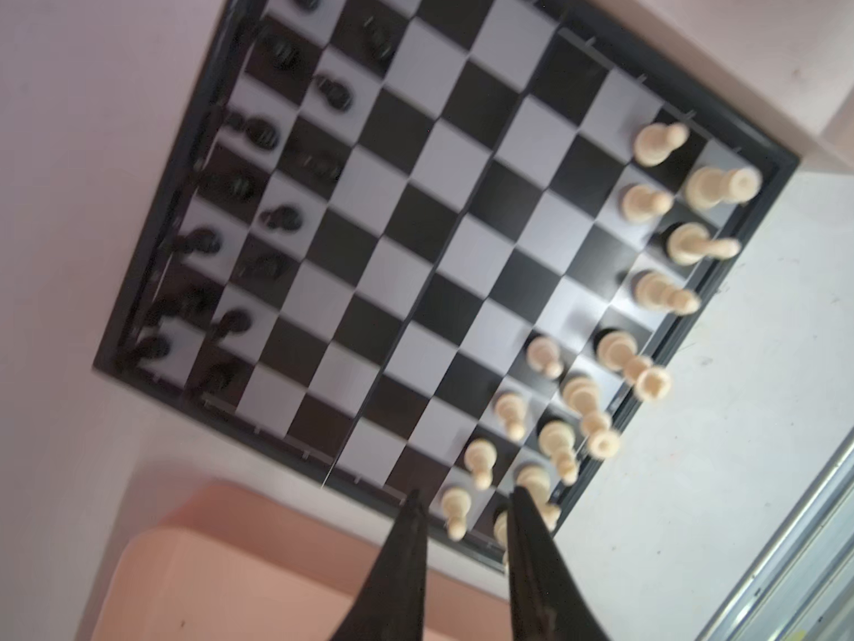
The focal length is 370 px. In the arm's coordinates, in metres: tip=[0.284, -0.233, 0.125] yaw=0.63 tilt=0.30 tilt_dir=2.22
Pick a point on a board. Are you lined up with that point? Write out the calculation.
Board: at (447, 232)
Going straight down, the gripper lands at: (459, 378)
Offset right in the image ≈ -0.005 m
Offset up in the image ≈ 0.068 m
Image right, in the arm's axes = (cos(yaw), sin(yaw)) = (cos(0.63), sin(0.63)) = (0.808, 0.589)
Image up, in the arm's axes = (-sin(yaw), cos(yaw)) = (-0.589, 0.808)
Move = offset right × image right + offset up × image up = -0.005 × (0.808, 0.589) + 0.068 × (-0.589, 0.808) = (-0.044, 0.052) m
Target = tip + move = (0.284, -0.233) + (-0.044, 0.052) = (0.240, -0.181) m
Length of the move = √((-0.044)² + 0.052²) = 0.068 m
Lined up (within 0.02 m)? 0.068 ≥ 0.02, so no
